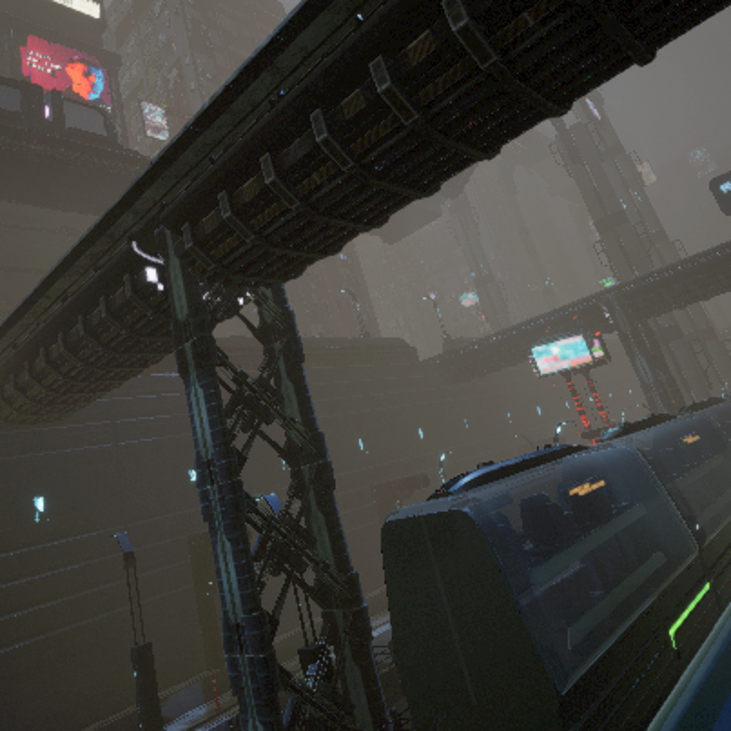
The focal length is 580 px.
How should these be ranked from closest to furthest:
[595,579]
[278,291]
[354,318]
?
[278,291], [595,579], [354,318]

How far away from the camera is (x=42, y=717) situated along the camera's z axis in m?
19.5

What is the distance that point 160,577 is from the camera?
23496mm

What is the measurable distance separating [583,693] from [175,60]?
5690 centimetres

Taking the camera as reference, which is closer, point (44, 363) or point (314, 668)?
point (314, 668)

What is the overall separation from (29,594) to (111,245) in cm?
1351

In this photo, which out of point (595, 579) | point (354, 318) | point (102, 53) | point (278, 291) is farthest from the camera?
point (354, 318)

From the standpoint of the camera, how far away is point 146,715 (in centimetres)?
1725

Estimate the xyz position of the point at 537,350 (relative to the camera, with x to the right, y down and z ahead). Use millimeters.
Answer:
(7992, -908, 28865)

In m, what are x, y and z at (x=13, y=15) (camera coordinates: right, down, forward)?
(-25.80, -25.62, 36.73)

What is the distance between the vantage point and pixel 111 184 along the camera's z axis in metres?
29.0

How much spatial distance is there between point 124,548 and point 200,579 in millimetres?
6615

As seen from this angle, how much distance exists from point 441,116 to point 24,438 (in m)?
19.6

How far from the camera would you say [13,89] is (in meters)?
26.0

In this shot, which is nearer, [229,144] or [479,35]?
[479,35]

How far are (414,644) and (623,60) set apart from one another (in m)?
9.75

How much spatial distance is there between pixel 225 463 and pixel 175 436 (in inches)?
606

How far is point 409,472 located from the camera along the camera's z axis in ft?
123

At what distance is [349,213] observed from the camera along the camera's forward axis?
10763 mm

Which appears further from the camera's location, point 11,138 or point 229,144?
point 11,138

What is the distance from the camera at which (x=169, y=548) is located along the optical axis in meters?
24.1

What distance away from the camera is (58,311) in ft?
49.9

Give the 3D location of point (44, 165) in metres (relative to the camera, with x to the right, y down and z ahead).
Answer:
(-15.81, -9.78, 25.85)
